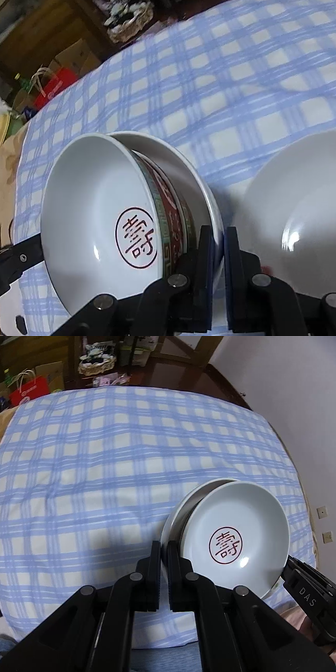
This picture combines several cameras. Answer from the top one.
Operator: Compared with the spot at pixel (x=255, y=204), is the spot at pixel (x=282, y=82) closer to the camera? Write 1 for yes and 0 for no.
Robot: 0
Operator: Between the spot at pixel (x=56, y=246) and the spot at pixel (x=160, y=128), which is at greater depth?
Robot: The spot at pixel (x=160, y=128)
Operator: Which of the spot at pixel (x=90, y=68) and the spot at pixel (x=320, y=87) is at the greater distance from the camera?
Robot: The spot at pixel (x=90, y=68)
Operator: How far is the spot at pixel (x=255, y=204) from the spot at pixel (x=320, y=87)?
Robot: About 15.8 centimeters
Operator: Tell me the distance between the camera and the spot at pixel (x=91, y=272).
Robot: About 15.9 centimeters
